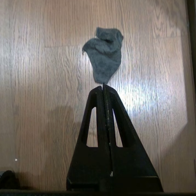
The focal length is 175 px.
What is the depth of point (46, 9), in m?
0.63
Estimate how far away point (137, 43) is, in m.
0.60
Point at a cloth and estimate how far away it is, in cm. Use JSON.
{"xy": [105, 55], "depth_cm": 57.6}
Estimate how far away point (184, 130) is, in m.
0.57
